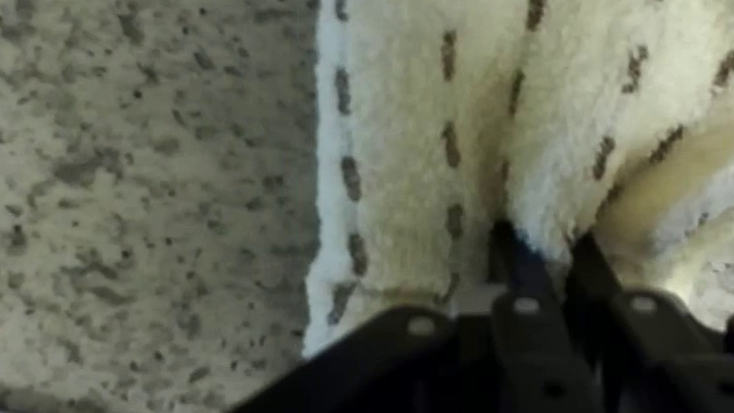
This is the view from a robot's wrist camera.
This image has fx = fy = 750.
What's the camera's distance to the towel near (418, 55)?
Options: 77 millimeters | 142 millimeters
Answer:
142 millimeters
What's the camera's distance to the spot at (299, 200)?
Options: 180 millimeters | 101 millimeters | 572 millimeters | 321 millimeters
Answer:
180 millimeters
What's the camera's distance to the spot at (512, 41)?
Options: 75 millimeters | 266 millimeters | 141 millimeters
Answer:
141 millimeters
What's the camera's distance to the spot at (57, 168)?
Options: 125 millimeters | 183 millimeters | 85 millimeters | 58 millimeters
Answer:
183 millimeters
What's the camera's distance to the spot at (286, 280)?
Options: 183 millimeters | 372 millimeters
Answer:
183 millimeters
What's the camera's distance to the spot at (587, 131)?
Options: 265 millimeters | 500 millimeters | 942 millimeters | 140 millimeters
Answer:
140 millimeters
